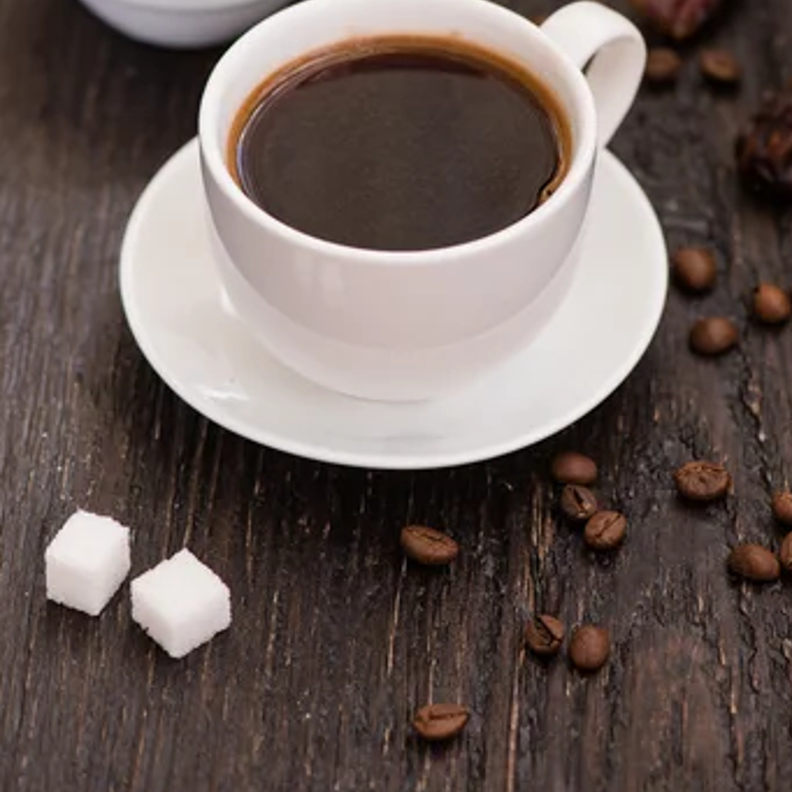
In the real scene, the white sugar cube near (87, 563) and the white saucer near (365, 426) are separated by 3.0 inches, point to point.
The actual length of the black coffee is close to 3.4 inches.
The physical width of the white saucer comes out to 5.1 inches.
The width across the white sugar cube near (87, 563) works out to 0.8 inches.
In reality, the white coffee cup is 4.3 inches wide.
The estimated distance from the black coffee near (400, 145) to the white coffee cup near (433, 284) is 2.2 inches.
